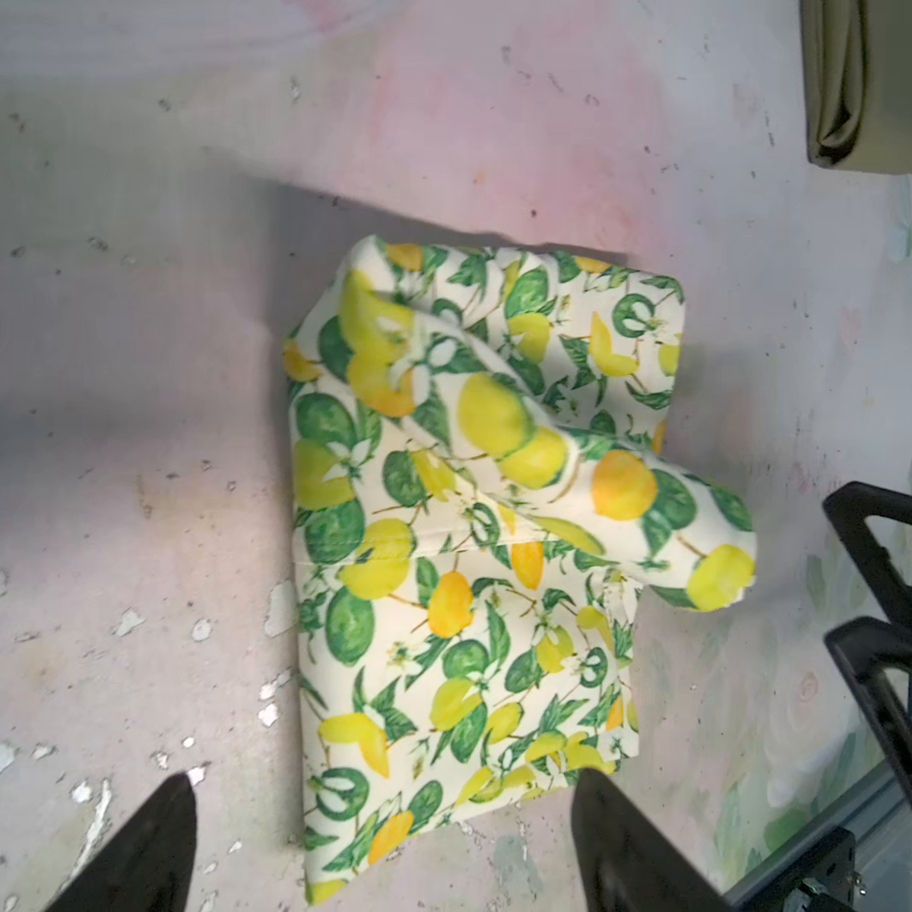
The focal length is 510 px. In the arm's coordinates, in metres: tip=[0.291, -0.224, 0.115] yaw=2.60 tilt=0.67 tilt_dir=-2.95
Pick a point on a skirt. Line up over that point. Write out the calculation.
Skirt: at (460, 552)
Going straight down, the gripper lands at: (243, 616)
Offset right in the image ≈ 0.077 m
Offset up in the image ≈ 0.019 m
Image right, in the arm's axes = (cos(yaw), sin(yaw)) = (cos(2.60), sin(2.60)) = (-0.857, 0.516)
Image up, in the arm's axes = (-sin(yaw), cos(yaw)) = (-0.516, -0.857)
Move = offset right × image right + offset up × image up = 0.077 × (-0.857, 0.516) + 0.019 × (-0.516, -0.857) = (-0.076, 0.023) m
Target = tip + move = (0.291, -0.224) + (-0.076, 0.023) = (0.215, -0.201) m
Length of the move = √((-0.076)² + 0.023²) = 0.079 m
Already lined up (within 0.02 m)? 0.079 ≥ 0.02, so no
